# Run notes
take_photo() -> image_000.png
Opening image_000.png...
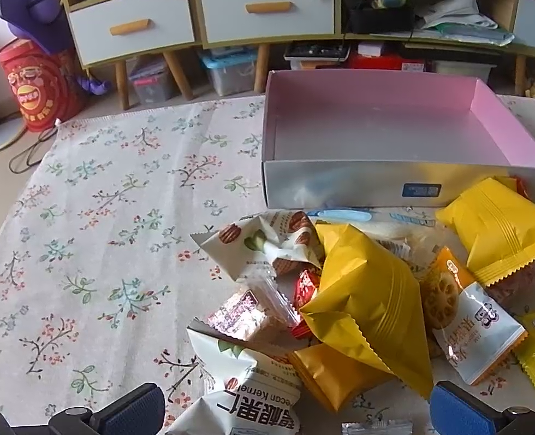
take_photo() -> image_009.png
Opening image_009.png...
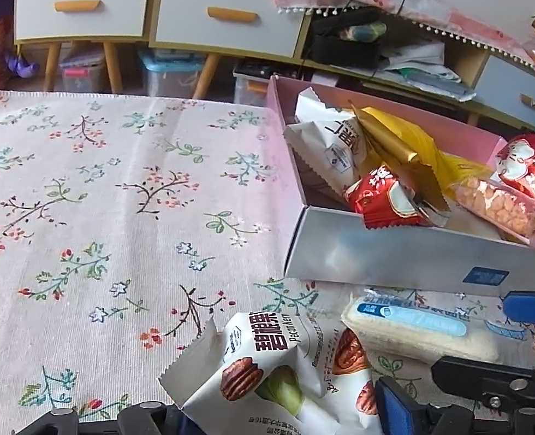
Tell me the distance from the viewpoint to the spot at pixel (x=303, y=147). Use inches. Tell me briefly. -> About 10 inches from the camera.
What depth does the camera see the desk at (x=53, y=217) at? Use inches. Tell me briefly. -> Its depth is about 9 inches.
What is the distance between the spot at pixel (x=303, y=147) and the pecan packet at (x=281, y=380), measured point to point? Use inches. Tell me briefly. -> About 6 inches.
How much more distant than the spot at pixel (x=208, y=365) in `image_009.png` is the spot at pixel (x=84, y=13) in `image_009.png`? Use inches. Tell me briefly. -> 30 inches behind.
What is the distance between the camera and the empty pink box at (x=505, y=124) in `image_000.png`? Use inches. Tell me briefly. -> It's 15 inches away.
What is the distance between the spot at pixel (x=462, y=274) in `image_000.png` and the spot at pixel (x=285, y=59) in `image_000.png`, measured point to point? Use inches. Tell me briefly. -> The distance is about 42 inches.
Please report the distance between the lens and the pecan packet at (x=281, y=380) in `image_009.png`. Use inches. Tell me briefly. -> I'd estimate 5 inches.
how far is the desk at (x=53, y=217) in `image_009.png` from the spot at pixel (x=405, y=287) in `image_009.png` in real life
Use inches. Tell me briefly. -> About 9 inches, straight-line.
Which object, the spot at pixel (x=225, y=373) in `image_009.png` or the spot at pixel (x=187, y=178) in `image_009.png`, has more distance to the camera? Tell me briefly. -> Probably the spot at pixel (x=187, y=178) in `image_009.png`.
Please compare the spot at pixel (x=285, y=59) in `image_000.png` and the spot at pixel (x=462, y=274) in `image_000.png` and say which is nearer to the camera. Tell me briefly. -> The spot at pixel (x=462, y=274) in `image_000.png`, I think.
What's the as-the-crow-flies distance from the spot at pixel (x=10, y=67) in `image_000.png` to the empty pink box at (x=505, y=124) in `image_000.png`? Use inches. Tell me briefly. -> It's about 56 inches.
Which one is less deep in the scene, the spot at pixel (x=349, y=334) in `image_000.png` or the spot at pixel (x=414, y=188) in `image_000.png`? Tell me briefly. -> Looks like the spot at pixel (x=349, y=334) in `image_000.png`.
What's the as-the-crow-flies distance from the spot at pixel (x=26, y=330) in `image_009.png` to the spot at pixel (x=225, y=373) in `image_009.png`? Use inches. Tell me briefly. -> The distance is about 5 inches.
